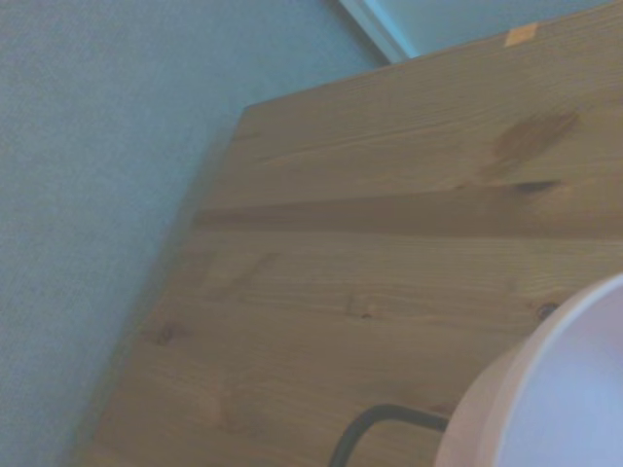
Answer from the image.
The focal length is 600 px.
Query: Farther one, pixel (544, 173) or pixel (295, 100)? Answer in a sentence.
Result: Between pixel (544, 173) and pixel (295, 100), the greater distance from the camera belongs to pixel (295, 100).
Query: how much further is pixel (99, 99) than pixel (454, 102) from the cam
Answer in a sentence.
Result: Subtracting the depth of pixel (454, 102) from that of pixel (99, 99) gives 19.6cm.
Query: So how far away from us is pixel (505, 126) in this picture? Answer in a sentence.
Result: Seen from the camera, pixel (505, 126) lies at a depth of 38.0cm.
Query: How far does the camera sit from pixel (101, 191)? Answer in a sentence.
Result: The z-distance from the camera to pixel (101, 191) is 62.0cm.
